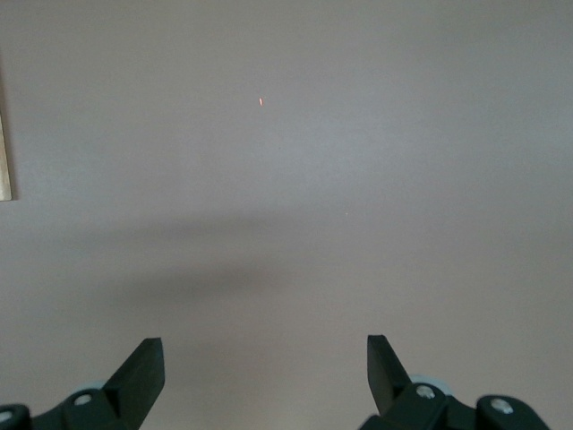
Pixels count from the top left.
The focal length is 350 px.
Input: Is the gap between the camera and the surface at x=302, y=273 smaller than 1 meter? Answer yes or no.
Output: yes
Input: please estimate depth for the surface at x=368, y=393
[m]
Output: 0.617 meters
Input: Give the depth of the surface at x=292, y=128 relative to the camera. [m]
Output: 0.564 meters
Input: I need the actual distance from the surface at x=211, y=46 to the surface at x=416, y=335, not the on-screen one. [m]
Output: 0.596 meters
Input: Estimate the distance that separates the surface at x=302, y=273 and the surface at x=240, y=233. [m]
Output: 0.125 meters
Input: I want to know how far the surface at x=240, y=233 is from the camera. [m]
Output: 0.580 meters
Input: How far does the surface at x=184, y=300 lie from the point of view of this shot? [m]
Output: 0.590 meters
